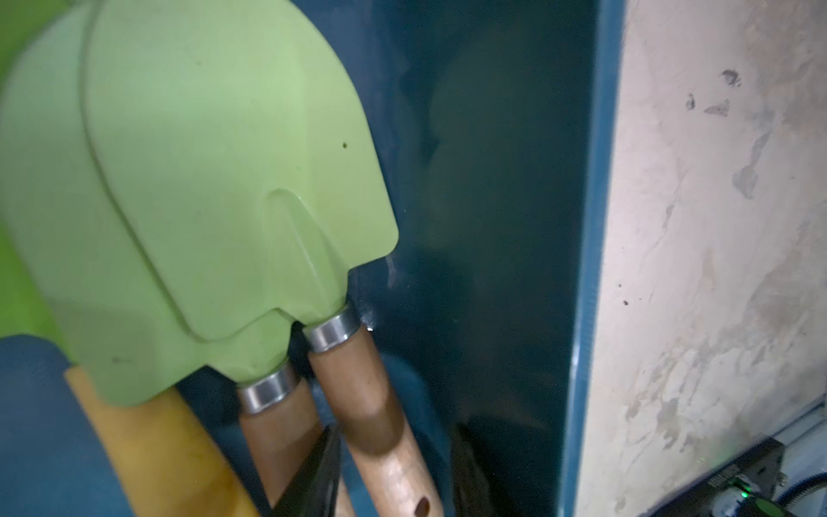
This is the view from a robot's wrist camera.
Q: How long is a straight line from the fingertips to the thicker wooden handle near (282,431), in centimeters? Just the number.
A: 3.7
